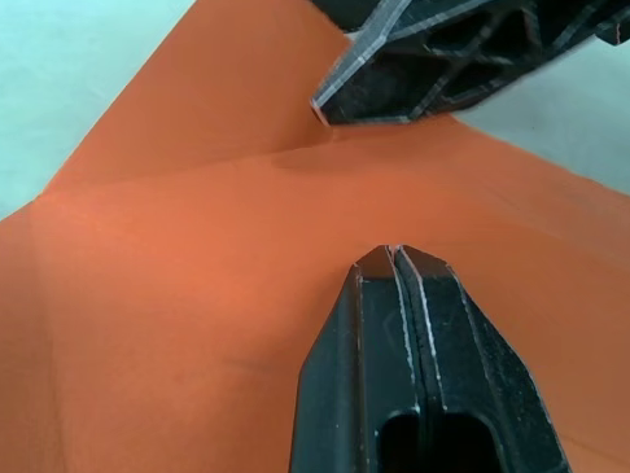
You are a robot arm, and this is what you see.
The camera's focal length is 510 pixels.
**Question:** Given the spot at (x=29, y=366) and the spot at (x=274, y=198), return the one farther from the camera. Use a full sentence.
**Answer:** When the spot at (x=29, y=366) and the spot at (x=274, y=198) are compared by camera distance, the farther is the spot at (x=274, y=198).

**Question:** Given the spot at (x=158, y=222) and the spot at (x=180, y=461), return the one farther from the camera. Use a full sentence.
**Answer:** When the spot at (x=158, y=222) and the spot at (x=180, y=461) are compared by camera distance, the farther is the spot at (x=158, y=222).

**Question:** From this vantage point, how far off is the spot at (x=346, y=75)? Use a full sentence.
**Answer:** In camera coordinates, the spot at (x=346, y=75) has a depth of 9.3 cm.

